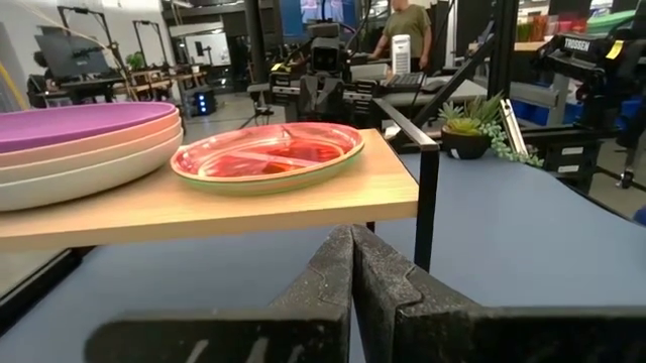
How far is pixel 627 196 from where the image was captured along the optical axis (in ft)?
7.28

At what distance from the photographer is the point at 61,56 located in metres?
3.50

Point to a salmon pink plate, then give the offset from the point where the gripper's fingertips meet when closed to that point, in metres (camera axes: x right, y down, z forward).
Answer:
[151,131], offset (-0.147, -0.061, 0.147)

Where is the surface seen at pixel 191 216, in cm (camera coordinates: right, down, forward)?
(-8.2, 1.9, 20.0)

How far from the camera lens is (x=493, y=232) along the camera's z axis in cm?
40.8

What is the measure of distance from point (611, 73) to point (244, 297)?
0.85 m

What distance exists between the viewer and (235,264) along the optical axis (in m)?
0.39

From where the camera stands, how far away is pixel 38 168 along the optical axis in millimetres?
203

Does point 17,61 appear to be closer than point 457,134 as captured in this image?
No

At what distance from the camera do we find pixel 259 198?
21.4 cm

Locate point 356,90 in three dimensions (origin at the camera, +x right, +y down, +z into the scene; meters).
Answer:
(0.053, -0.161, 0.555)

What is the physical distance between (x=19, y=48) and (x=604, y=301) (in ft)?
17.45

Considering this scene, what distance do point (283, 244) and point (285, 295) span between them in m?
0.38

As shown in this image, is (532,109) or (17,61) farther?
(17,61)

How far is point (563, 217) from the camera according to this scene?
42.5 centimetres

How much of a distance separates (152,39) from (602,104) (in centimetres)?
509.4

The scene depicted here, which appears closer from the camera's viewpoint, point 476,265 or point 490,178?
point 476,265

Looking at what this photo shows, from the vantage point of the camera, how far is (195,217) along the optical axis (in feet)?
0.65
